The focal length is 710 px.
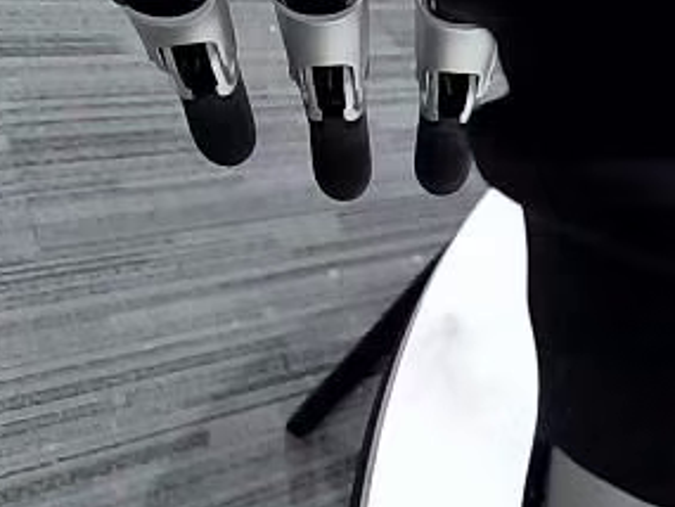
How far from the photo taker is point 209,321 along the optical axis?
2.310 feet

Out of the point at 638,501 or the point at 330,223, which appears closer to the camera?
the point at 638,501

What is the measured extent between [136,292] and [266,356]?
0.129 meters

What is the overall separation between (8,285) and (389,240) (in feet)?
1.163

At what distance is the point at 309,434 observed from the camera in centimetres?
68.0

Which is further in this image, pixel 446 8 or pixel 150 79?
pixel 150 79

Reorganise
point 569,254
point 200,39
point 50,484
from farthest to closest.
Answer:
point 50,484
point 200,39
point 569,254

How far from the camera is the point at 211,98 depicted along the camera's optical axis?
175 millimetres

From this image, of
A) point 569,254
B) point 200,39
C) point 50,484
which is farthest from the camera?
point 50,484

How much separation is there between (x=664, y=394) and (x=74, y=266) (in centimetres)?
68.8

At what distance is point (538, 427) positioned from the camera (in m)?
0.081

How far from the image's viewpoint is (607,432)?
0.067 meters

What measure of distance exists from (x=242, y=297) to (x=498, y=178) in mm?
658

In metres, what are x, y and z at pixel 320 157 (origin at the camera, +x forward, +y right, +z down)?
(0.202, -0.004, -0.026)

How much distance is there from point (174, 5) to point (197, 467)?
0.565 meters

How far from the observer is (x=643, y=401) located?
63 millimetres

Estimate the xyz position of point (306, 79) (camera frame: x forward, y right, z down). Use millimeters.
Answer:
(181, -7, -42)

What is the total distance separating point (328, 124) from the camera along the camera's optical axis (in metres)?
0.190

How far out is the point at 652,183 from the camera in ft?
0.185

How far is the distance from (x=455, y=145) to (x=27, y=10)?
73.3cm

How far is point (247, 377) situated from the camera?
68.9 centimetres

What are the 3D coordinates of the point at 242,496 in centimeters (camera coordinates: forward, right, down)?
(64.7, -8.0, 21.3)

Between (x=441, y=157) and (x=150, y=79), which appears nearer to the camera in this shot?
(x=441, y=157)
